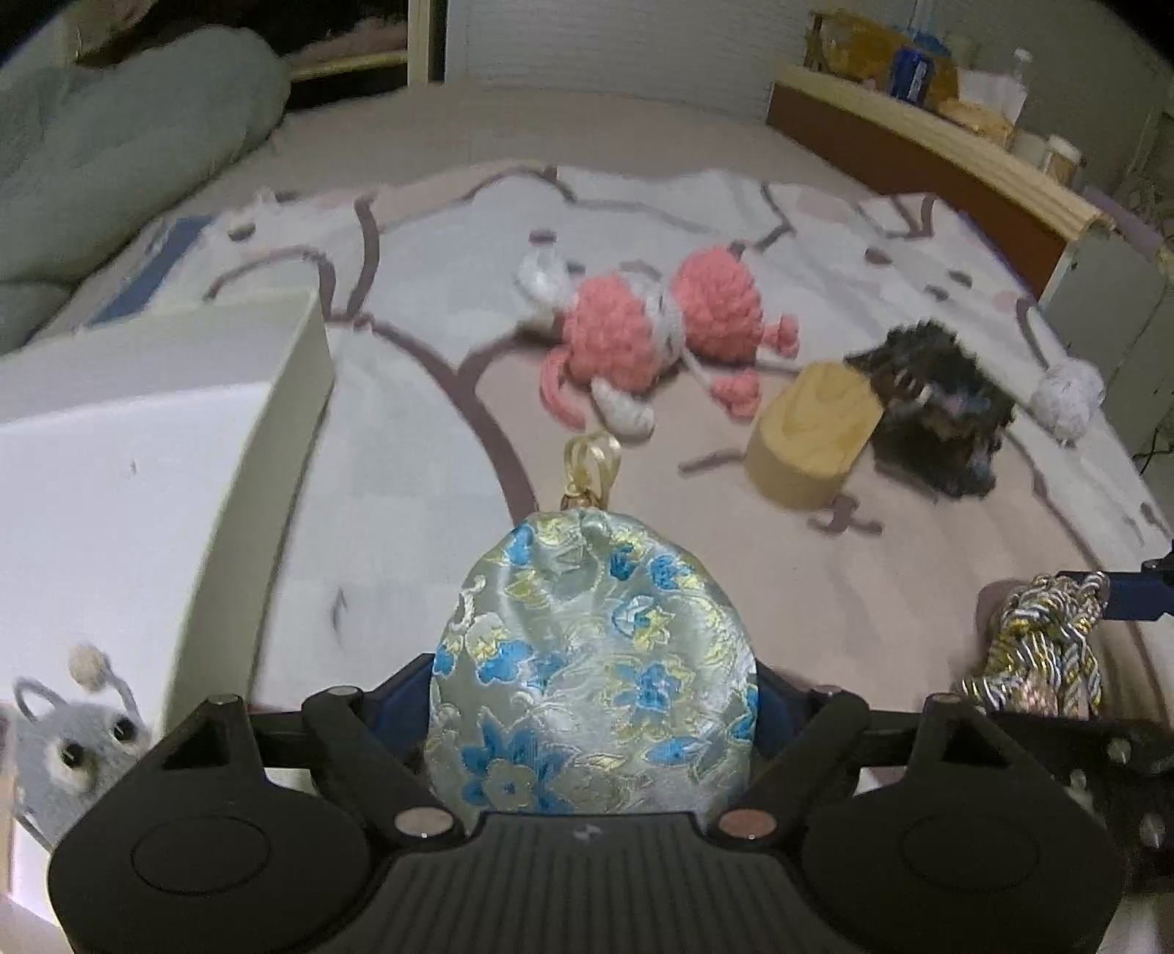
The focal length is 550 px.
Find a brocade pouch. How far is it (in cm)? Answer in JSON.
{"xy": [595, 661], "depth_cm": 12.1}
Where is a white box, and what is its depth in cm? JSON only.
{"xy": [243, 469], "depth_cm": 14.4}
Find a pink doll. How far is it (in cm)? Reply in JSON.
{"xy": [646, 329], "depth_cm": 22.0}
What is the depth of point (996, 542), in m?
0.21
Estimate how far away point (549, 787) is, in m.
0.11
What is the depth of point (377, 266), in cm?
30.2
